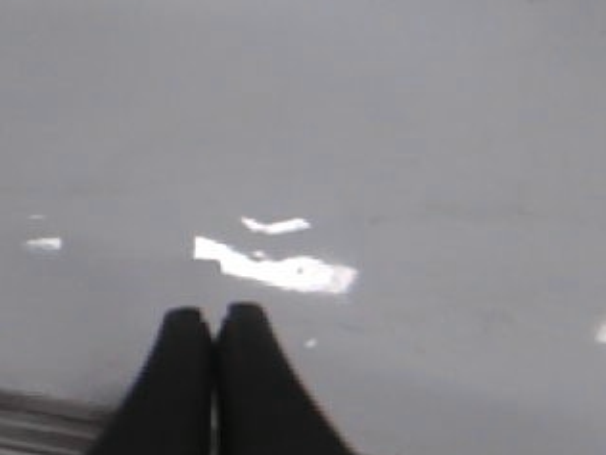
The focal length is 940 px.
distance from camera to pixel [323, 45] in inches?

6.7 inches

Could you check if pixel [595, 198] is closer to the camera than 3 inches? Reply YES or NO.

NO

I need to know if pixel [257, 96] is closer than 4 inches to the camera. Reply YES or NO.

NO

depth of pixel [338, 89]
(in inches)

6.8 inches

